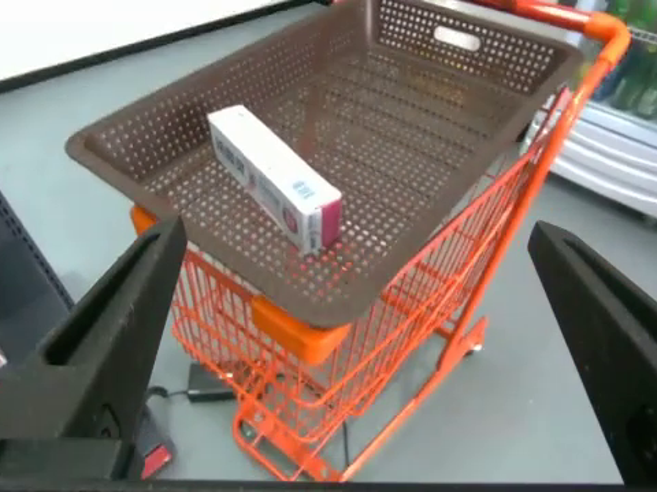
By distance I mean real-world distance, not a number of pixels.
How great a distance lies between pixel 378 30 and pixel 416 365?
2.446ft

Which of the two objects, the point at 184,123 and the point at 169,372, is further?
the point at 169,372

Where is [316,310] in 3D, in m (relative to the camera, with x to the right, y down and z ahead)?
(-0.008, 0.046, 0.317)

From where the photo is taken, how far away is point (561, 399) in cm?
105.1

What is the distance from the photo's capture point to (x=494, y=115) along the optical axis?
569mm

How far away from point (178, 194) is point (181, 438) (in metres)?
0.751

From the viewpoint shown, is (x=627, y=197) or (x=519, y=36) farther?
(x=627, y=197)

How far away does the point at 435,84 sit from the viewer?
613 millimetres

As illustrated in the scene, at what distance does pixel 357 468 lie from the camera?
0.914m

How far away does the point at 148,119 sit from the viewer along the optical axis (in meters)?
0.492

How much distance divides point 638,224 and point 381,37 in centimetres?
127.4

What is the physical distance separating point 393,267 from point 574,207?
4.704 feet

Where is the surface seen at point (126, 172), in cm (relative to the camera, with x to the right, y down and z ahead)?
(-22.4, -8.1, 49.4)

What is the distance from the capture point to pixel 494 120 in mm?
563

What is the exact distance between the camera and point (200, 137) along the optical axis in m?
0.549

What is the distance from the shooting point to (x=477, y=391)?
106.4 cm

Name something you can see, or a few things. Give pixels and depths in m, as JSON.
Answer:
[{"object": "white toothpaste box", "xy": [274, 178], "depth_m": 0.435}, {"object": "brown basket", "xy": [442, 111], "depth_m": 0.575}]

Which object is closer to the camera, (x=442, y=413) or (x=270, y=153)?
(x=270, y=153)
